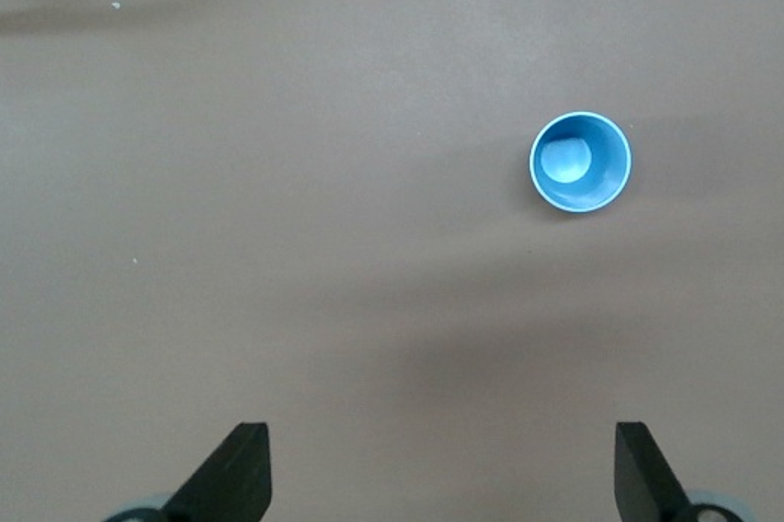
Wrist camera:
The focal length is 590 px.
Is the blue cup found on the right side of the jaws from the camera's view? Answer in JSON.
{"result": true}
In the gripper frame, how far must I translate up or down so I'm aligned with the blue cup? In cm, please. Answer in JSON. Positive means down.
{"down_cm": -8.5}
How far forward is the blue cup, measured from the fingertips along where the gripper points? In cm, please. Answer in JSON.
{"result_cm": 41.2}
